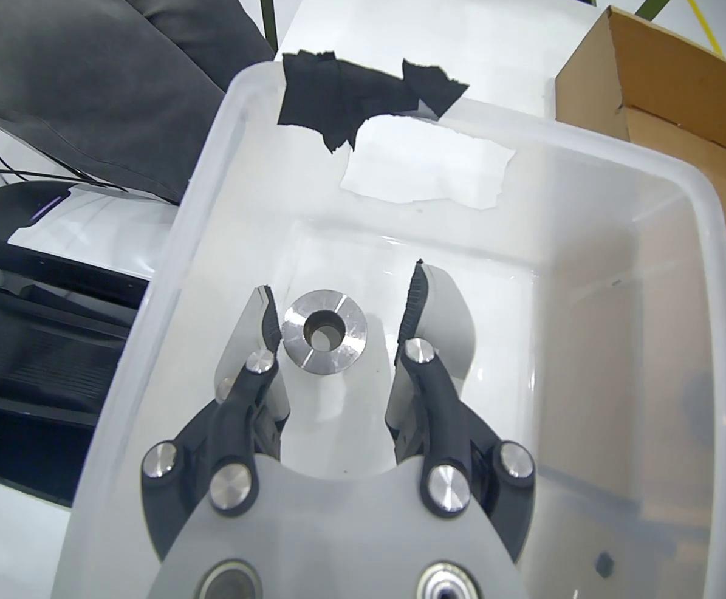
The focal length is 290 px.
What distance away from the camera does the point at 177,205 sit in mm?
466

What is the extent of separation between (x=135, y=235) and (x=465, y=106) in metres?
0.505

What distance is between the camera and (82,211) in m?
0.424

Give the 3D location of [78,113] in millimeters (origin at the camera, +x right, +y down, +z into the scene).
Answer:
(-363, -237, 321)

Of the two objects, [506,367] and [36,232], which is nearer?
[506,367]

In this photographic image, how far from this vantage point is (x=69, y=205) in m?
0.426

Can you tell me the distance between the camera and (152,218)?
17.36 inches

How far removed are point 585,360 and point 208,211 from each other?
0.622ft

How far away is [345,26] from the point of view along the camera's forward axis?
24.6cm

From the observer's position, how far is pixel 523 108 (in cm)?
23.9

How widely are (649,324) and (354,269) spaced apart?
151 mm

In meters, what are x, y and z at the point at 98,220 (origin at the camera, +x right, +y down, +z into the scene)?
(-0.418, -0.124, 0.421)

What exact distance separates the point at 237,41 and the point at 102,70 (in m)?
0.181

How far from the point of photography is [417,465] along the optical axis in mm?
64

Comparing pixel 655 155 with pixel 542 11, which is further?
pixel 542 11

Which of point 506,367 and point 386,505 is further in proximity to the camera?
point 506,367

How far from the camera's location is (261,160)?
0.435 ft

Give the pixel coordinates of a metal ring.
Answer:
(325,332)
